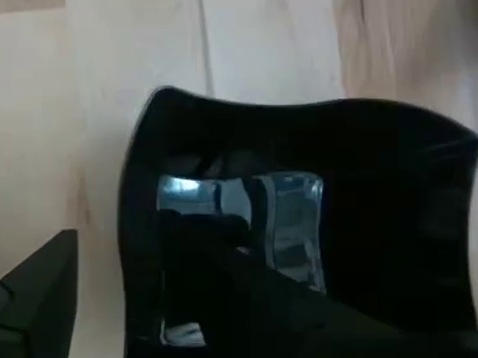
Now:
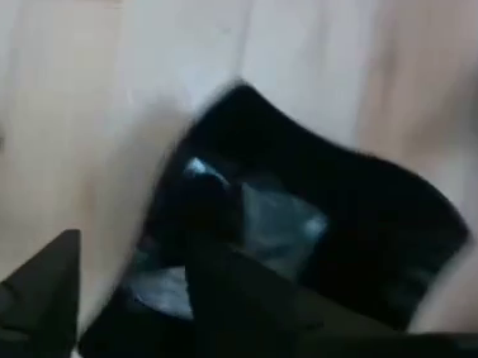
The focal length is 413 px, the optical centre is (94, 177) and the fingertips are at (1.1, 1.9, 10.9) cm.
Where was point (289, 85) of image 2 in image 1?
[261, 55]
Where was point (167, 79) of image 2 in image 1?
[136, 73]
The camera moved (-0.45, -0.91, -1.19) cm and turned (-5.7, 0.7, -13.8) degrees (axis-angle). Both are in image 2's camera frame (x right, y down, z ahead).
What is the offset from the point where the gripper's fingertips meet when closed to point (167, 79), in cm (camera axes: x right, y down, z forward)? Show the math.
In image 1: (136, 73)
Lens distortion: small
Corrected for the turn = (136, 73) rotated by (5.7, -0.7, 13.8) degrees = (161, 42)
Disparity in y = 42 − 79 = -37 px
Pixels from centre = 42 − 177 = -135 px
Depth = (focal length × move down − pixels from centre × move ahead) ÷ disparity = (413 × (-0.91) − (-135) × (-1.19)) ÷ (-37) = (-375.83 − 160.65) ÷ (-37) = -536.48 ÷ (-37) = 14.5 cm
Right of the camera = (x − centre x) × depth ÷ focal length = (167 − 94) × 14.5 ÷ 413 = 2.6 cm
Down from the camera = (y − centre y) × depth ÷ focal length = (79 − 177) × 14.5 ÷ 413 = -3.4 cm
From the fingertips = (right, down, depth) − fingertips = (2.6, -3.4, 14.5) − (1.1, 1.9, 10.9) = (1.5, -5.3, 3.6) cm
Between the fingers? no
